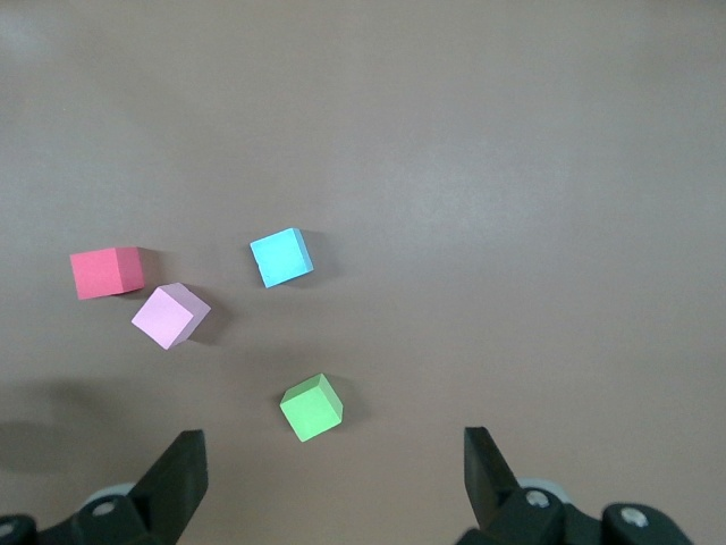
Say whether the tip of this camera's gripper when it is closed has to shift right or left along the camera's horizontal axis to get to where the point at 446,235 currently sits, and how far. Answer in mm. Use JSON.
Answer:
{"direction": "right", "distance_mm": 124}

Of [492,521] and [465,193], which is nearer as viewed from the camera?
[492,521]

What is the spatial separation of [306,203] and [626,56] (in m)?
0.483

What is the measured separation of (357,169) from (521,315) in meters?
0.308

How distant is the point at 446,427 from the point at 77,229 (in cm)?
59.9

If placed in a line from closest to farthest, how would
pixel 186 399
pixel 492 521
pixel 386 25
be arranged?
pixel 492 521, pixel 386 25, pixel 186 399

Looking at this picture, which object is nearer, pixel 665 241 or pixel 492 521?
pixel 492 521

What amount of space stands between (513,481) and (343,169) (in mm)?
538

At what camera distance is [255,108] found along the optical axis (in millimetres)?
604

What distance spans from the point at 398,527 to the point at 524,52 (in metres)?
0.703

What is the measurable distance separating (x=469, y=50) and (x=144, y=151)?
47.0 cm

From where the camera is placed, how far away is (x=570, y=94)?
1.968 feet

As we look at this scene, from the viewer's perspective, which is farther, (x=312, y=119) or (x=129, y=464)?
(x=129, y=464)

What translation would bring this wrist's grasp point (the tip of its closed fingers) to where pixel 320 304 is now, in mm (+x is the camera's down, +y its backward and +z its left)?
(-16, -460, 53)

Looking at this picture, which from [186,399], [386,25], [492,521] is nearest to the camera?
[492,521]

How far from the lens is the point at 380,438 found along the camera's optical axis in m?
0.639

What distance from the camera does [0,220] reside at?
617mm

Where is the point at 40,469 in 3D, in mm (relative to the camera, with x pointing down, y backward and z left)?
(289, -645, 482)

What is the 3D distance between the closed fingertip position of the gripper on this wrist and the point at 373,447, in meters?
0.515

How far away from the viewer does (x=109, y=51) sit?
599mm

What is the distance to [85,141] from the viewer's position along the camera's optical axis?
60.8 cm

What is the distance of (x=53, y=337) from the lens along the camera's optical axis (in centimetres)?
62.9

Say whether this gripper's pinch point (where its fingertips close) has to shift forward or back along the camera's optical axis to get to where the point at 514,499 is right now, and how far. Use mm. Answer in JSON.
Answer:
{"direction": "back", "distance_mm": 56}

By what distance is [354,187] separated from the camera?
2.006ft

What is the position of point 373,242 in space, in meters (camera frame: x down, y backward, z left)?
(-0.045, -0.617, -0.011)

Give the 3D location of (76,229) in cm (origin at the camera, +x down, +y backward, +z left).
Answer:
(-6.3, -61.7, 41.0)

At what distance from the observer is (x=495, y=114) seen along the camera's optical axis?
23.72 inches
